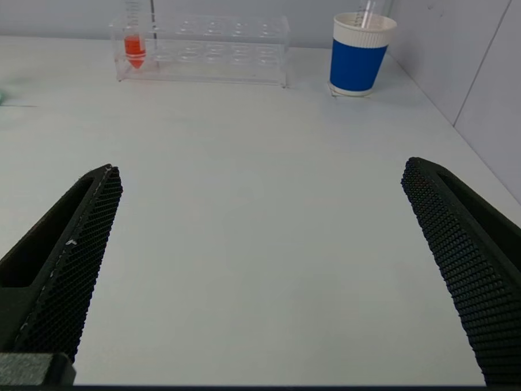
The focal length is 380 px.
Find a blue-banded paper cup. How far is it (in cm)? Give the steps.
Position in the image: (359, 43)
Endpoints: (332, 52), (383, 56)
Apparent size = √((383 - 332)² + (56 - 52)²) = 51 px
Physical size ≈ 6.3 cm
Depth = focal length · physical size / apparent size = 380 · 6.3 / 51 = 46.9 cm
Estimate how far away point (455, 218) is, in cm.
9.5
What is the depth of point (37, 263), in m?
0.089
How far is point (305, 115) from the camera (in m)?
0.457
